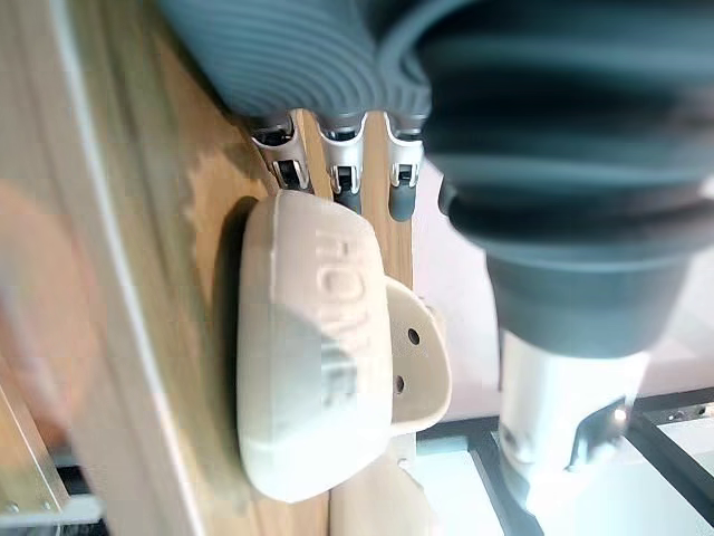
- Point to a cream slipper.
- (314,367)
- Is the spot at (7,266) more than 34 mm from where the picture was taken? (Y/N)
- Y
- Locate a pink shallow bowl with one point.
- I don't see the pink shallow bowl anywhere in the frame.
